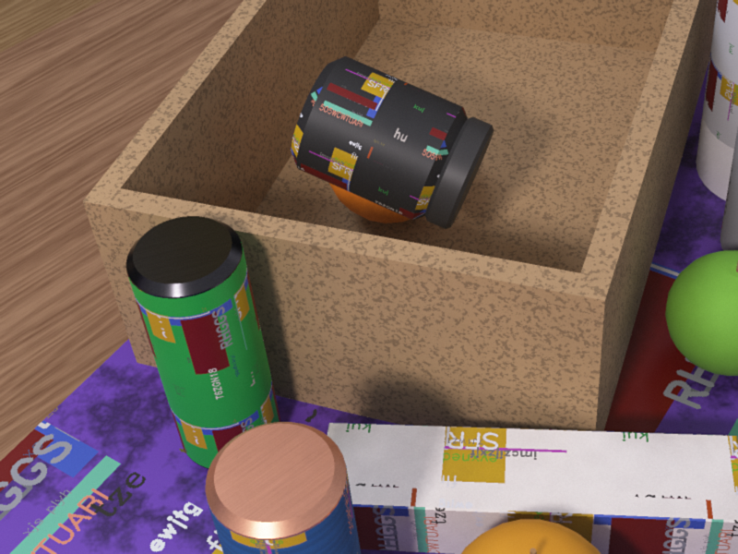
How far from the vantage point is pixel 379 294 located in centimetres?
55.0

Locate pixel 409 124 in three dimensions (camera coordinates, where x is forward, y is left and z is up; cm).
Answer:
(60.2, -2.1, 7.8)

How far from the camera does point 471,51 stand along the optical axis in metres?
0.85

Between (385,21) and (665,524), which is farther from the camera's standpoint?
(385,21)

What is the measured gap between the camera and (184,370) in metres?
0.55

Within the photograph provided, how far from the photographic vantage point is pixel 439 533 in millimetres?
545

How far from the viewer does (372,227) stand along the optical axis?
2.378 feet

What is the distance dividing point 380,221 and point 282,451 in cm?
28.4

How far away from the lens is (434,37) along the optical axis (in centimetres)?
87.1

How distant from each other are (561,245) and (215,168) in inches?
8.24

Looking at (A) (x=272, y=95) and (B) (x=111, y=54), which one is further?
(B) (x=111, y=54)

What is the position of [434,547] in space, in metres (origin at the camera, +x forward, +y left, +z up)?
(0.554, -0.031, -0.127)

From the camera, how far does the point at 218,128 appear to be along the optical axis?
0.68m

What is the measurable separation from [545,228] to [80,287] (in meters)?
0.28

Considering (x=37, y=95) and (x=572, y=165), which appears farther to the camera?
(x=37, y=95)

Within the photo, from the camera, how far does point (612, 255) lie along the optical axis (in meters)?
0.52

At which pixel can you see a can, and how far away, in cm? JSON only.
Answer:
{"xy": [203, 331], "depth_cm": 52.8}

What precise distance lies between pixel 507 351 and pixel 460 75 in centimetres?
33.8
